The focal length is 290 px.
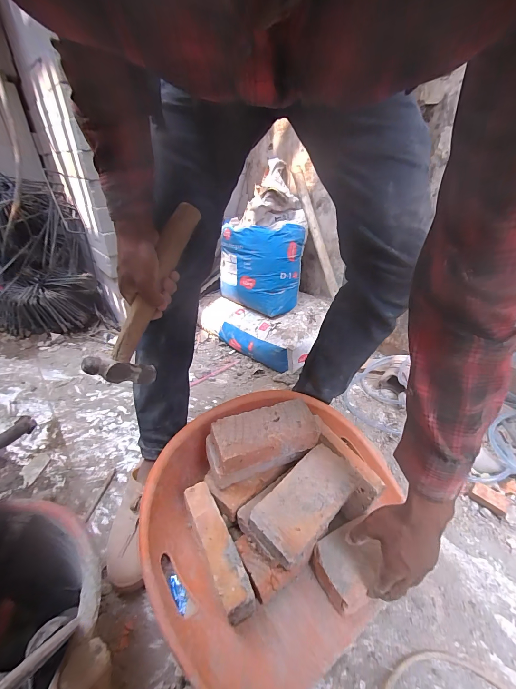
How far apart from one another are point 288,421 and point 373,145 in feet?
1.443

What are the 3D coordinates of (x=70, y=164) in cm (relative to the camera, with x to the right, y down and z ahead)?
(-66.1, -63.3, 103.5)

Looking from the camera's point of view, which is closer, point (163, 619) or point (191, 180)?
point (163, 619)

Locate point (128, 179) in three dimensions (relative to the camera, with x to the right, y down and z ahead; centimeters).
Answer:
(-16.6, -21.2, 37.7)

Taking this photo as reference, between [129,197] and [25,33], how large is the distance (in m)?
1.079

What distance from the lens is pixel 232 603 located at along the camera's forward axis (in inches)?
15.03

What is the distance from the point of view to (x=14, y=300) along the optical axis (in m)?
1.113

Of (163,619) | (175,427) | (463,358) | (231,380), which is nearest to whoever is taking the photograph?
(463,358)

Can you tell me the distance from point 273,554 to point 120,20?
0.562 metres

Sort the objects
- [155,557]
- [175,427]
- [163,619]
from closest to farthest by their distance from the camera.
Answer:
[163,619] < [155,557] < [175,427]

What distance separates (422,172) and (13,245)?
1.323m

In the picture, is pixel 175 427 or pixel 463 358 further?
pixel 175 427

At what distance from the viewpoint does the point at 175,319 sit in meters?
0.549

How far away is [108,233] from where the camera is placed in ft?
3.240

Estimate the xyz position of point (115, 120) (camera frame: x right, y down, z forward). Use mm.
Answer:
(-176, -277, 362)

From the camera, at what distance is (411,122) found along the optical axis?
39.1 centimetres

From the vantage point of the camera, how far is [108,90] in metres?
0.350

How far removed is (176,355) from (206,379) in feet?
1.218

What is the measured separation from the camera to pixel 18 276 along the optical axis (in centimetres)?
112.7

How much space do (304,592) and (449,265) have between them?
0.508 m

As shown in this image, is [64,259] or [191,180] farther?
[64,259]

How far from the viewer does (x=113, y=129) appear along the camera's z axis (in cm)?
36.2
